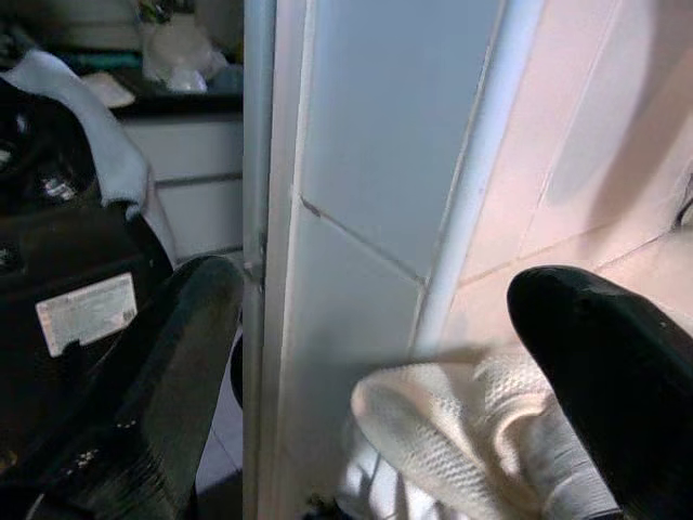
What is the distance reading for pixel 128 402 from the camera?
0.184ft

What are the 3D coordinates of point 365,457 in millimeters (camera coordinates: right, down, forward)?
(10, 92, 197)

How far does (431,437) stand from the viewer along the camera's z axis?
0.575ft

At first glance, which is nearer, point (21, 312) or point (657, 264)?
point (21, 312)

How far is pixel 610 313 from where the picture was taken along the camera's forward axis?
7.1 cm

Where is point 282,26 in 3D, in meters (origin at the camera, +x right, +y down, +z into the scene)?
(-0.037, -0.136, 0.262)

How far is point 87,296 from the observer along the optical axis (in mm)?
323

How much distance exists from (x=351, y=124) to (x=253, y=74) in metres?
0.08

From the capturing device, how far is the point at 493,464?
6.21 inches

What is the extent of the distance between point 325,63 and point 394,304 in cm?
15.0

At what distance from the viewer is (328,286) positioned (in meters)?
0.32

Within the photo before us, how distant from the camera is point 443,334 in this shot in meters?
0.27

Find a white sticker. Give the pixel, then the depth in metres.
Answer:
(85,312), 0.327 metres

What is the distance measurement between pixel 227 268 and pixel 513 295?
0.07m

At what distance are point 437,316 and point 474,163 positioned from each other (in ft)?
0.30

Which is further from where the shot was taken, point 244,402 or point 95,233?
point 244,402

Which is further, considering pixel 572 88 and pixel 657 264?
pixel 657 264

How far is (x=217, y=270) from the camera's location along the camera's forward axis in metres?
0.09
